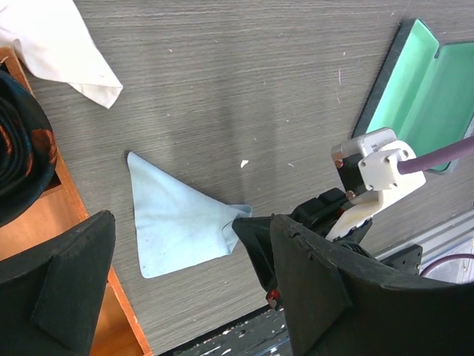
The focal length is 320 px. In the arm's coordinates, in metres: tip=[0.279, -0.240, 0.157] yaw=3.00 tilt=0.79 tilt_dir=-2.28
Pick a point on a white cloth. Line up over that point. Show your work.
White cloth: pixel (53, 44)
Where the gripper would land: (114, 167)
Offset right in the image ≈ -0.041 m
Offset up in the image ≈ 0.092 m
Image right, in the arm's axes = (cos(yaw), sin(yaw)) = (cos(3.00), sin(3.00)) = (-0.990, 0.141)
Image up, in the arm's axes = (-sin(yaw), cos(yaw)) = (-0.141, -0.990)
Move = offset right · image right + offset up · image up = -0.041 · (-0.990, 0.141) + 0.092 · (-0.141, -0.990) = (0.028, -0.097) m
New position = tip + move = (0.279, -0.240) + (0.028, -0.097) = (0.307, -0.337) m
Distance to move = √(0.028² + (-0.097)²) = 0.101 m
Lined up to begin with (within 0.02 m)? 0.101 ≥ 0.02, so no
